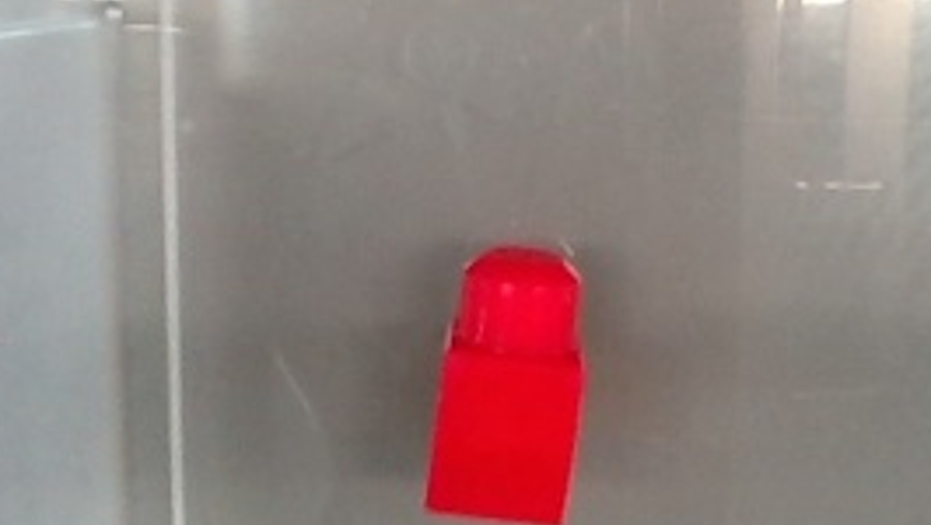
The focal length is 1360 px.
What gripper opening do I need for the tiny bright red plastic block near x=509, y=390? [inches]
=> 1.2
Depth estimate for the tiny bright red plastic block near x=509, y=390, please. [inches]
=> 11.6
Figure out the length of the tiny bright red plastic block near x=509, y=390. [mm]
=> 60
